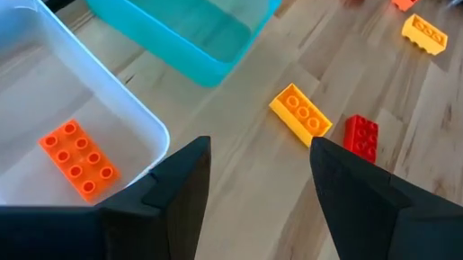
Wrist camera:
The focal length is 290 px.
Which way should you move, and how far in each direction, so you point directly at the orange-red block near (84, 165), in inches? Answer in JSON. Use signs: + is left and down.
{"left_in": 5.3, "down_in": 2.9}
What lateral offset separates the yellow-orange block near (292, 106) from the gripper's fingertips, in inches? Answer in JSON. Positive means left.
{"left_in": -1.9}
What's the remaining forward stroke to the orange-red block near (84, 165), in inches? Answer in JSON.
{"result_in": 4.1}
